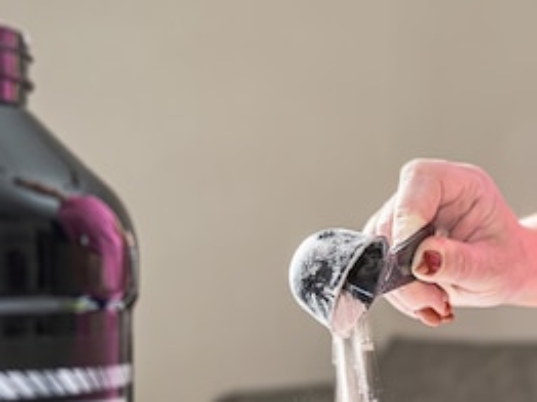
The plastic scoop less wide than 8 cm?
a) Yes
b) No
a
